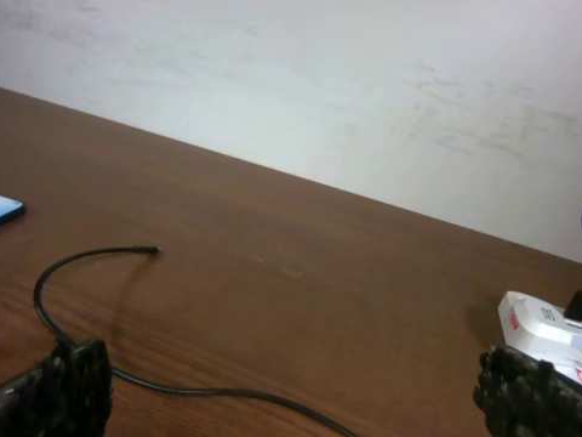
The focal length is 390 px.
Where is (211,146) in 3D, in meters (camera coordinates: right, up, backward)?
(-0.134, 0.122, -0.671)

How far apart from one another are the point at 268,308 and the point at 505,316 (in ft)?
0.805

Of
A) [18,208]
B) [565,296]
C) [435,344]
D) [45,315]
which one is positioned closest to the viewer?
[45,315]

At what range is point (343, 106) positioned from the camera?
0.585 metres

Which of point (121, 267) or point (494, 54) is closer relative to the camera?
point (121, 267)

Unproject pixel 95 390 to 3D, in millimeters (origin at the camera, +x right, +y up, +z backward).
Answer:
(-44, -39, -89)

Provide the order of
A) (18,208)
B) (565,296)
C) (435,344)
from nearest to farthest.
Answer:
(435,344) < (18,208) < (565,296)

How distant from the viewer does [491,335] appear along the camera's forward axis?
39.3cm

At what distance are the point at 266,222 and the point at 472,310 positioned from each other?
0.260 m

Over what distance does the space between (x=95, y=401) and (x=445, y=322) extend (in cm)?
37.5

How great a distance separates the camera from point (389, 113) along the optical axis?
57.1 centimetres

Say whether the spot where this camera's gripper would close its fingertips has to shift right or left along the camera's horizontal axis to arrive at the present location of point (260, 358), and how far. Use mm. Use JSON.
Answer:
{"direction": "left", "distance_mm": 27}

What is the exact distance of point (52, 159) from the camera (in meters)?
0.536

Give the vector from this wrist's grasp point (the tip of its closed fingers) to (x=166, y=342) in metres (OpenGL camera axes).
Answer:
(-0.099, -0.063, -0.215)

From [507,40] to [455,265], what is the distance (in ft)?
0.974

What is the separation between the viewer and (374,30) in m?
0.532

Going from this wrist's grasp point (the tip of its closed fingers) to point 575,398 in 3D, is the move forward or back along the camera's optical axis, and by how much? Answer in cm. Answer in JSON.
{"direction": "back", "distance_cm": 2.9}

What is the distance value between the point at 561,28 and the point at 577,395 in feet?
1.852

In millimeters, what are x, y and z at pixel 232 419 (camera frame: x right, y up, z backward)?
(-39, -135, -265)

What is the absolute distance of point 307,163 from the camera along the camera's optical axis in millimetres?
637

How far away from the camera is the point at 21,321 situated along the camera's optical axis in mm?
301

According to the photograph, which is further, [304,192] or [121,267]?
[304,192]

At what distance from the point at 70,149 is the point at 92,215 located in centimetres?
18.6

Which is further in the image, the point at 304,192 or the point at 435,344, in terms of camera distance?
the point at 304,192

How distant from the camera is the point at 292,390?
29.3 cm

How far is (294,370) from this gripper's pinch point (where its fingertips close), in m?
0.230

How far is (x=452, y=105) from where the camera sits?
54.3 cm
